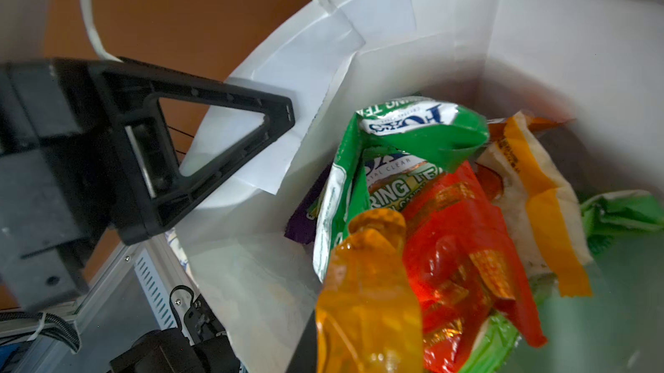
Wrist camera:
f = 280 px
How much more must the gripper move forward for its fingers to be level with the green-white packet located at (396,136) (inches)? 2.2 inches.
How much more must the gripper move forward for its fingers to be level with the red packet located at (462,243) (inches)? 1.3 inches.
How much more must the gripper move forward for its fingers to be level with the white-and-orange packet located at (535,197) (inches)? 2.0 inches.
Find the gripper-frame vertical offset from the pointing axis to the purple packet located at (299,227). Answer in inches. The gripper should go 2.1 inches down.
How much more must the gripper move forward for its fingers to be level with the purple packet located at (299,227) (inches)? 4.6 inches.
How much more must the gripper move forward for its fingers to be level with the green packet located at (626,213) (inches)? 1.6 inches.
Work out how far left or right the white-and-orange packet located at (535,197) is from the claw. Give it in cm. That's 8.5 centimetres to the right.
